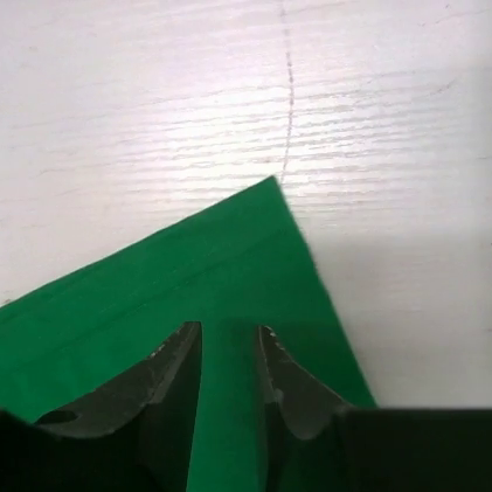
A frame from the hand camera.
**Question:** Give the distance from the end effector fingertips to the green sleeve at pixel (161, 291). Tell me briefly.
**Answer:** Distance is 45 mm.

